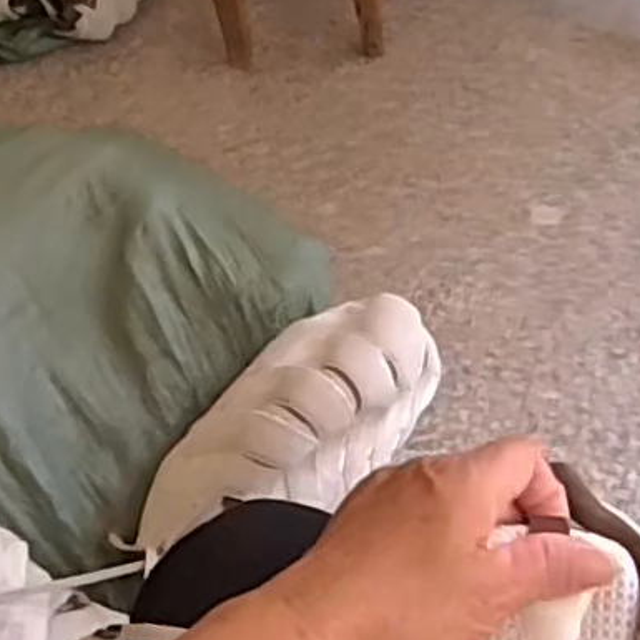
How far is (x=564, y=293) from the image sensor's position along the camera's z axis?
3.270 feet

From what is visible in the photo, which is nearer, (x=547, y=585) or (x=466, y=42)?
(x=547, y=585)

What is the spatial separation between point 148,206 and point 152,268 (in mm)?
58

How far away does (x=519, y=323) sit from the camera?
0.990 m

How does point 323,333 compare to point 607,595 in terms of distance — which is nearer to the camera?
point 607,595

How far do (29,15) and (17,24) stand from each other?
21mm

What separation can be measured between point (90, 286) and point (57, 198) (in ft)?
0.284

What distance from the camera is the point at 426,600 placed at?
12.38 inches

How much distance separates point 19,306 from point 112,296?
0.083m

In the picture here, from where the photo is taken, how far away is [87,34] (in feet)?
4.251

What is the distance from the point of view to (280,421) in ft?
2.439

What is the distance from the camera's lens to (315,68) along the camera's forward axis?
1253 millimetres

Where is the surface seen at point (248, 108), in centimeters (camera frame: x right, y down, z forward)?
(-9.6, -28.2, 122.6)

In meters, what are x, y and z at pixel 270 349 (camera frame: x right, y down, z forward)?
(-0.046, 0.026, 0.868)

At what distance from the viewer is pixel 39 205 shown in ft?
2.763

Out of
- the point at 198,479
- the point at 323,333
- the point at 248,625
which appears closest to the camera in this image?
the point at 248,625

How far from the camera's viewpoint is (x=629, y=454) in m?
0.894

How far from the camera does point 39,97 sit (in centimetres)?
128.3

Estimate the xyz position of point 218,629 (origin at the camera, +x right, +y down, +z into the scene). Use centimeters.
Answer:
(-3.3, 9.8, 31.3)

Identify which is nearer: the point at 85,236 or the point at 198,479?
the point at 198,479

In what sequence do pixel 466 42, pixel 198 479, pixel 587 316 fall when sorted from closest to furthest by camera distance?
pixel 198 479
pixel 587 316
pixel 466 42

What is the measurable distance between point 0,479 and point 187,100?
62.6cm
